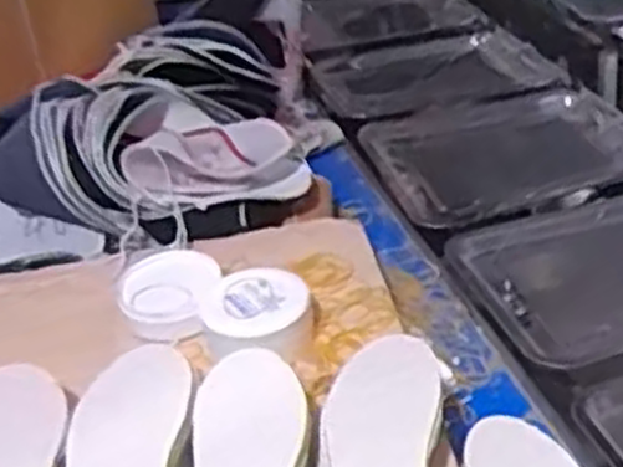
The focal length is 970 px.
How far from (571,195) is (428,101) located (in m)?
0.494

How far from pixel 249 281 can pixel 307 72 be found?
2.287 feet

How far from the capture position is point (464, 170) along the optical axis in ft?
4.372

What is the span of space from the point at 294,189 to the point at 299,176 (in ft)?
0.063

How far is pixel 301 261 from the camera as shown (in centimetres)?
106.8

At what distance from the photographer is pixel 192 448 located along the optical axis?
78.6 cm

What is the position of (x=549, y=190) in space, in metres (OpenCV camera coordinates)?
(0.308, -0.056, 1.236)

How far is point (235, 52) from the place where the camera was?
4.707ft

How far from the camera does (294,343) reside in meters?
0.915

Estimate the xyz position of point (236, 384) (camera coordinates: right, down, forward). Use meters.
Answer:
(-0.060, 0.126, 0.816)

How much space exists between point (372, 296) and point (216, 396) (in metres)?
0.255

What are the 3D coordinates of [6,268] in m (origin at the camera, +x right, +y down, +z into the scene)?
(-0.338, 0.042, 1.148)

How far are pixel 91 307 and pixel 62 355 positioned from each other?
6.9 cm

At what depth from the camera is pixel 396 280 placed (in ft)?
3.816

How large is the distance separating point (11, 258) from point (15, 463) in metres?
0.424

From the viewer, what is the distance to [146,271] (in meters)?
1.038

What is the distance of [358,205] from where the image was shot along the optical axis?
1348mm

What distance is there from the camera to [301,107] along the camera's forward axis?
1.623m
